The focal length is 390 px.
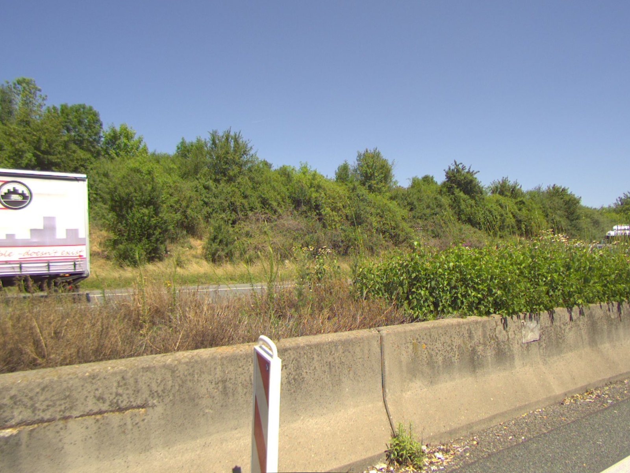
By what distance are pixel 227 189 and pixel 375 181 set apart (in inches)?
606

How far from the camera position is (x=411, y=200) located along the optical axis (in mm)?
37121

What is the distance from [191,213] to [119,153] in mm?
10635

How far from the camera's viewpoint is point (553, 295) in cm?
403

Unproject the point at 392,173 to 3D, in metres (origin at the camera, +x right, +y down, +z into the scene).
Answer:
(8.00, -6.22, 40.04)

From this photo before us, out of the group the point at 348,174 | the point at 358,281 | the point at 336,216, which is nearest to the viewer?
the point at 358,281

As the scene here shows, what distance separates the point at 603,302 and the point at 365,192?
2980 centimetres

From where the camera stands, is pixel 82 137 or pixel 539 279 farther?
pixel 82 137

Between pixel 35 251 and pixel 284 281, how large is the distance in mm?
10460

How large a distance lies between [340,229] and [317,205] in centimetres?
269

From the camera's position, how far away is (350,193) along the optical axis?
32992mm

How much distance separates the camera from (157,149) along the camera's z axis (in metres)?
33.8

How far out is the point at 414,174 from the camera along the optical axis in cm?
4183

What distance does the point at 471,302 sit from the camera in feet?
12.2

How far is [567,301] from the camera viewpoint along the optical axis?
14.0 feet

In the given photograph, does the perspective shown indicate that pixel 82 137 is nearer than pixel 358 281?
No

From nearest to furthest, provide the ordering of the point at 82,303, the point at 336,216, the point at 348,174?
1. the point at 82,303
2. the point at 336,216
3. the point at 348,174

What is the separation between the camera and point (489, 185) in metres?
49.7

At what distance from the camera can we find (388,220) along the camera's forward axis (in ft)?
108

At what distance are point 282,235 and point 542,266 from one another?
23.8m

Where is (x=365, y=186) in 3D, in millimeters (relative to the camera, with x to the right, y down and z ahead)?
(4859, -4622, 37582)

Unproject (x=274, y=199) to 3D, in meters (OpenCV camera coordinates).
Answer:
(-3.18, -2.80, 30.20)

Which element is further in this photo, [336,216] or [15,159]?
[336,216]
